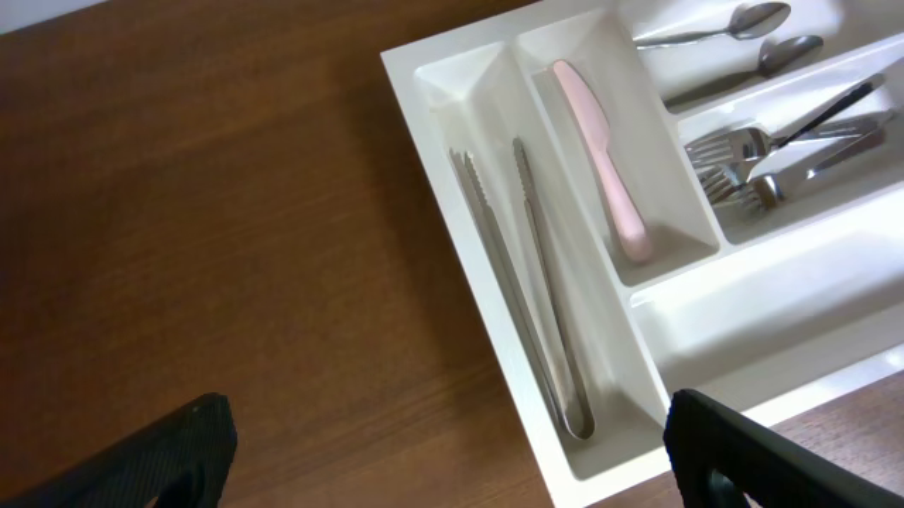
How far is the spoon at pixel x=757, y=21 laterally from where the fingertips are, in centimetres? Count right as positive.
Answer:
25.6
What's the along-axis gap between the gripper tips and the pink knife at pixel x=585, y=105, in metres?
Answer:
0.317
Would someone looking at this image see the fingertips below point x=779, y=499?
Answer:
no
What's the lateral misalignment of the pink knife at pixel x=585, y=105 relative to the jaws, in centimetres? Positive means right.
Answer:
10.7
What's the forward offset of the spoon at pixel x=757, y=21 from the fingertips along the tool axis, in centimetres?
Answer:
36.0
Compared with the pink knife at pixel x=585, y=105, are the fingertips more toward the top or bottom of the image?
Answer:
bottom
